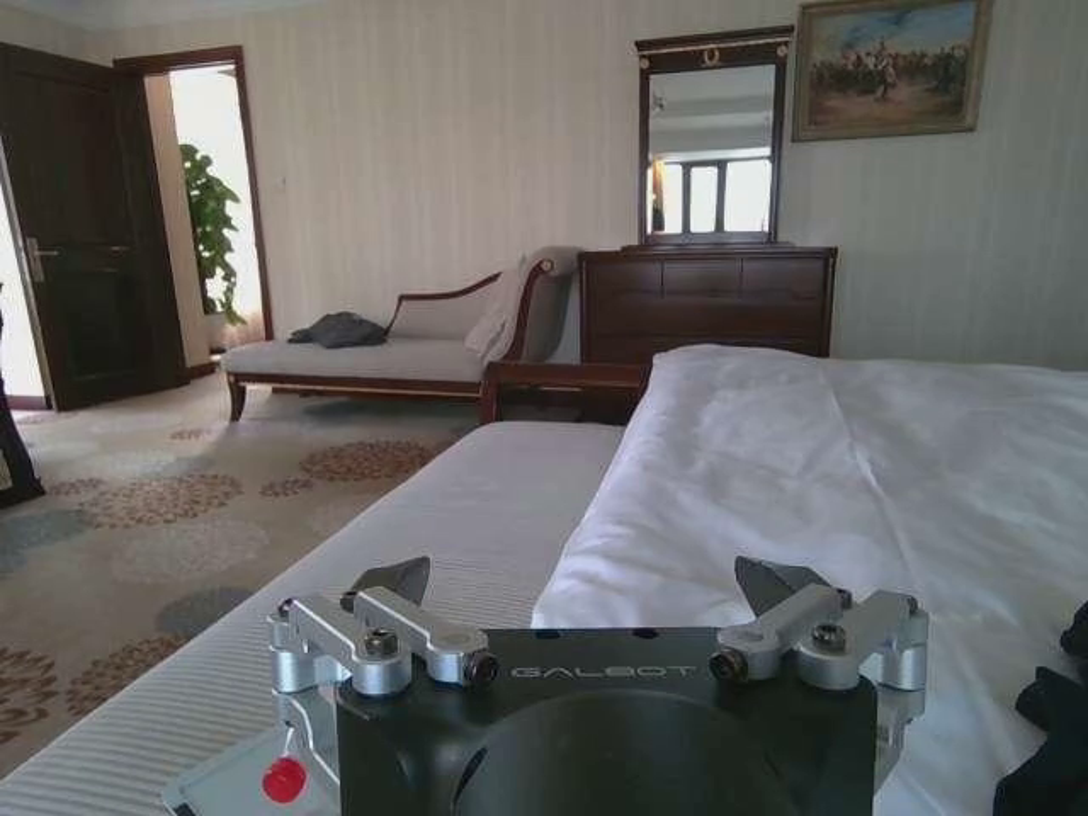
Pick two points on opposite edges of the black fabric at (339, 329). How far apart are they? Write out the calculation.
Real size ~ 50.1 cm
Endpoints: (296, 329), (385, 329)
Size in the image = 385 - 296 = 89 px
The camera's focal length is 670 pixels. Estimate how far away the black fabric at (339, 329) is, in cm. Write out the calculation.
Distance = focal length * real size / size in the image = 670 * 50.1 / 89 = 377.2 cm
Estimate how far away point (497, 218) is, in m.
3.568
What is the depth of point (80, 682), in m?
1.379
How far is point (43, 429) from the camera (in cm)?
330.2
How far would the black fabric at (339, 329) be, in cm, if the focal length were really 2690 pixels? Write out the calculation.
Distance = focal length * real size / size in the image = 2690 * 50.1 / 89 = 1514.3 cm
